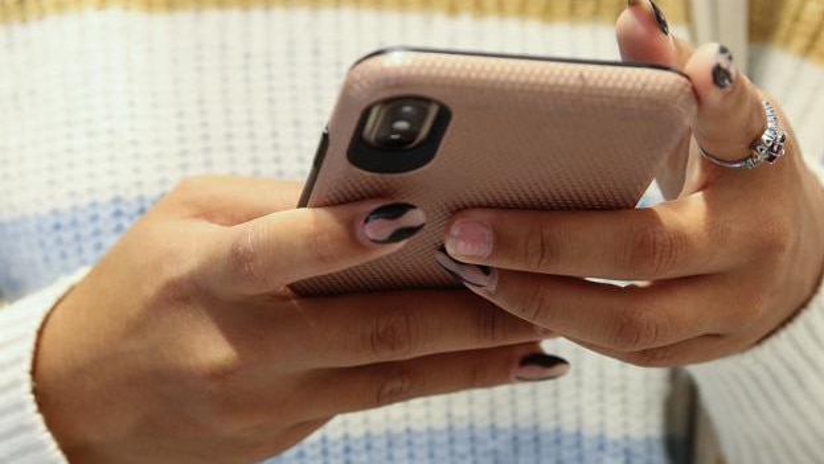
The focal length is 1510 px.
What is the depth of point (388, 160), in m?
0.341
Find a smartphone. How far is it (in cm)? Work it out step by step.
Position in the image: (490, 143)
Endpoints: (307, 183), (692, 99)
Size in pixels = √((692 − 307)² + (183 − 99)²) = 394 px
Actual size ≈ 8.8 cm
Depth = focal length × actual size / size in pixels = 1510 × 8.8 / 394 = 33.7 cm
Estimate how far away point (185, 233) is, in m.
0.412
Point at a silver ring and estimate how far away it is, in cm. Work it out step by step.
Position in the image: (759, 147)
Endpoints: (724, 167), (783, 131)
Size in pixels = √((783 − 724)² + (167 − 131)²) = 69 px
Actual size ≈ 1.7 cm
Depth = focal length × actual size / size in pixels = 1510 × 1.7 / 69 = 37.2 cm
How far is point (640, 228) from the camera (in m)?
0.374
